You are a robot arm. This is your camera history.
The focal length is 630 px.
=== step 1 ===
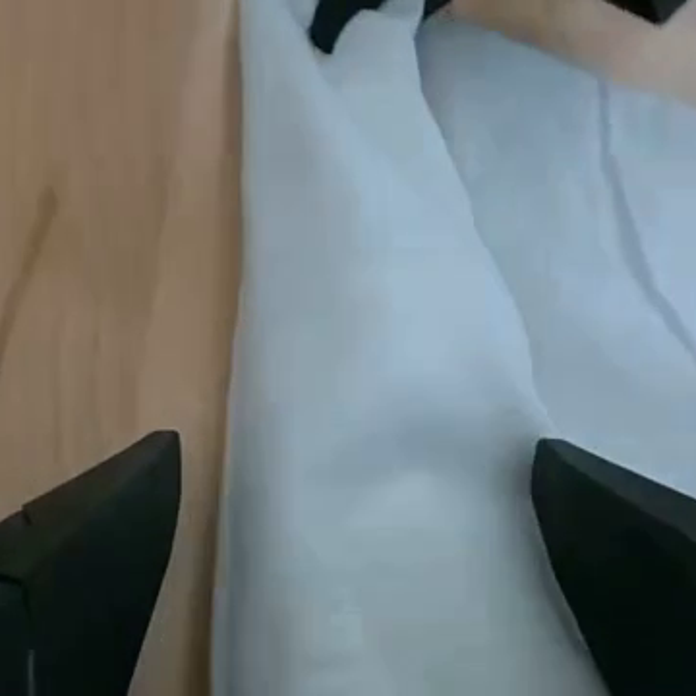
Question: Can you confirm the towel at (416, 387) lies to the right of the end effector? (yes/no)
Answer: Yes

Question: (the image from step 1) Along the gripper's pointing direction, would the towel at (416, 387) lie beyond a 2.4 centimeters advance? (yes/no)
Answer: No

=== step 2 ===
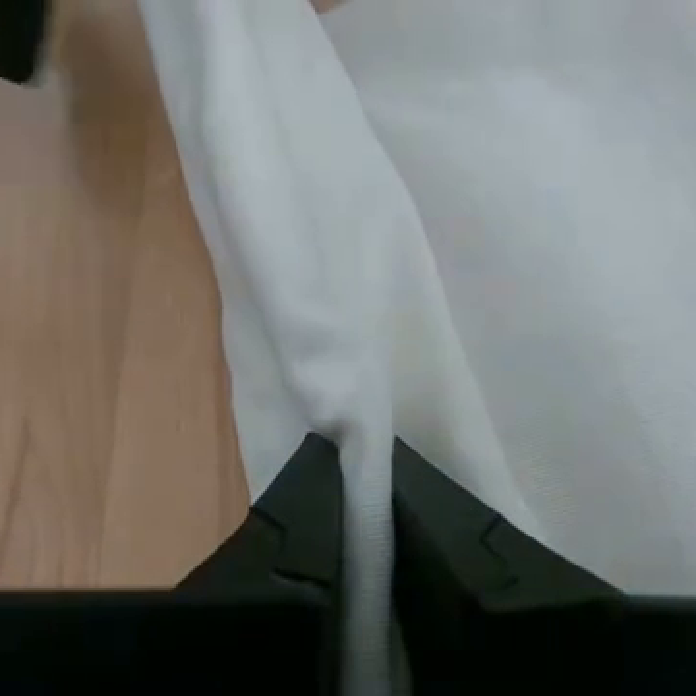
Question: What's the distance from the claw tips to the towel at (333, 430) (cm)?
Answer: Roughly 1.0 centimeters

